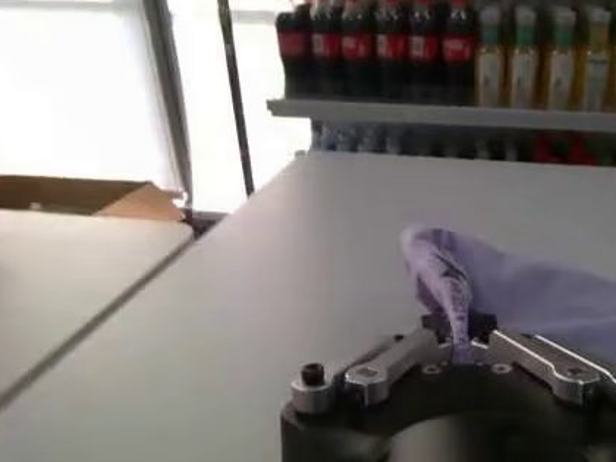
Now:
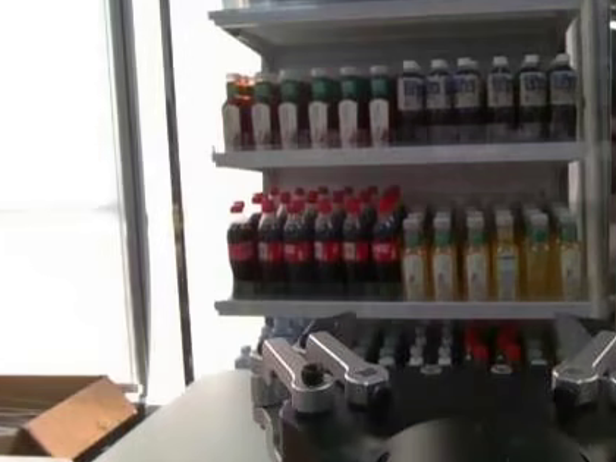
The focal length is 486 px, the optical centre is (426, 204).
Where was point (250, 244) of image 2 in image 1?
[302, 35]
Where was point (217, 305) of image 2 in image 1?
[269, 105]
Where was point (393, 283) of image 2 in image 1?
[465, 86]
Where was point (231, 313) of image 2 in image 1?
[285, 114]
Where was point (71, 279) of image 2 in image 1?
[98, 82]
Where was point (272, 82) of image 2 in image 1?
out of view
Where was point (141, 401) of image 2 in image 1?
[188, 206]
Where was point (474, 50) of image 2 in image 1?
out of view
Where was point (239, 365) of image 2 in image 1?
[296, 169]
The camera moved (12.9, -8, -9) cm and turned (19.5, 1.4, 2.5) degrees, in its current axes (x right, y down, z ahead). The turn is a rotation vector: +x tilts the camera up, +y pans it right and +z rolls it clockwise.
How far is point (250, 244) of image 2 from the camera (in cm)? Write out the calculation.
Match in image 1: (302, 35)
Lens distortion: small
Without the rotation = (302, 35) rotated by (-19.5, -1.4, -2.5) degrees = (293, 212)
Parallax in x = 293 - 250 = 43 px
Pixels from centre = 293 - 426 = -133 px
Depth = (focal length * move right - pixels from centre * move ahead) / parallax = (486 * 12.9 - (-133) * (-9)) / 43 = (6269.4 - 1197) / 43 = 5072.4 / 43 = 118.0 cm
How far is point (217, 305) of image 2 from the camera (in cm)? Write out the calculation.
Match in image 1: (269, 105)
Lens distortion: small
Without the rotation = (269, 105) rotated by (-19.5, -1.4, -2.5) degrees = (257, 279)
Parallax in x = 257 - 217 = 40 px
Pixels from centre = 257 - 426 = -169 px
Depth = (focal length * move right - pixels from centre * move ahead) / parallax = (486 * 12.9 - (-169) * (-9)) / 40 = (6269.4 - 1521) / 40 = 4748.4 / 40 = 118.7 cm
